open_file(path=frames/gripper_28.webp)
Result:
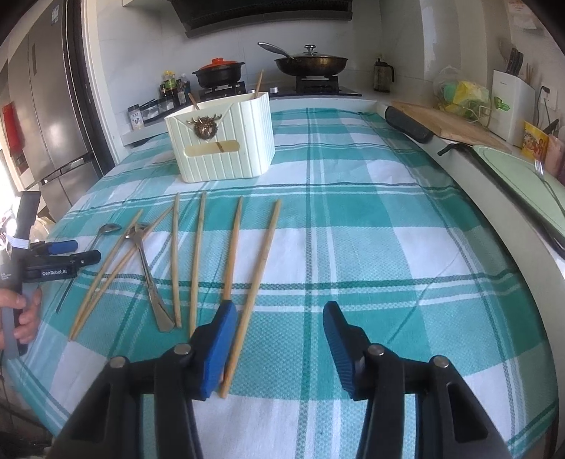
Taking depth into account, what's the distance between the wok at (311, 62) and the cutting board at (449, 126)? As the crow flies, the wok at (311, 62) to the cutting board at (449, 126) is 623 mm.
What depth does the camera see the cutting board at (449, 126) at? In this image, the depth of the cutting board at (449, 126) is roughly 338 mm.
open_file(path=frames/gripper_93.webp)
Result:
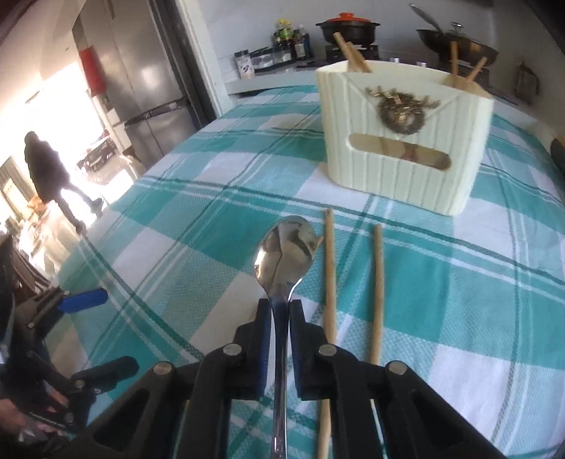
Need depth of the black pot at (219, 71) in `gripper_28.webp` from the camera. The black pot at (219, 71) in `gripper_28.webp` appears at a camera distance of 801 mm.
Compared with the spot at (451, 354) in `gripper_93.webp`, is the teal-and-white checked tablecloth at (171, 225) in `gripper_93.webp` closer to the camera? no
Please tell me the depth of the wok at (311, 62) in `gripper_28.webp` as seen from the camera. The z-distance from the camera to the wok at (311, 62) in `gripper_28.webp` is 718 mm.
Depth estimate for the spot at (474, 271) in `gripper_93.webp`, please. The distance from the camera to the spot at (474, 271) in `gripper_93.webp` is 139 mm.
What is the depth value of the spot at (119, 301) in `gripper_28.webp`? Looking through the camera, the spot at (119, 301) in `gripper_28.webp` is about 184 mm away.
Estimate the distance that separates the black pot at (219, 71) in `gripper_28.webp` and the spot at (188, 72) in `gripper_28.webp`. The actual distance between the black pot at (219, 71) in `gripper_28.webp` and the spot at (188, 72) in `gripper_28.webp` is close to 440 mm.
